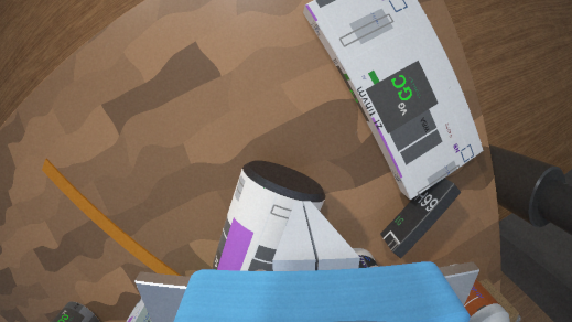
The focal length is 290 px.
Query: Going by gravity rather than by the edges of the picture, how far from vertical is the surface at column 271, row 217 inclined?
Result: 85 degrees
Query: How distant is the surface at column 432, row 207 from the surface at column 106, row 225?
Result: 36 centimetres
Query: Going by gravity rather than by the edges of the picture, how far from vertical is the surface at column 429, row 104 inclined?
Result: 90 degrees
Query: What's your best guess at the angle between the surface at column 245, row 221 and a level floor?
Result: 35 degrees
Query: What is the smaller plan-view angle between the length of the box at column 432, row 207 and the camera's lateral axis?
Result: 50 degrees
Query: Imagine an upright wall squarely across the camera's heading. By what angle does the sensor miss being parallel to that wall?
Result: 77 degrees
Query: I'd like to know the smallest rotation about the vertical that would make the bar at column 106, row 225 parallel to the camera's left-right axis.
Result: 40 degrees
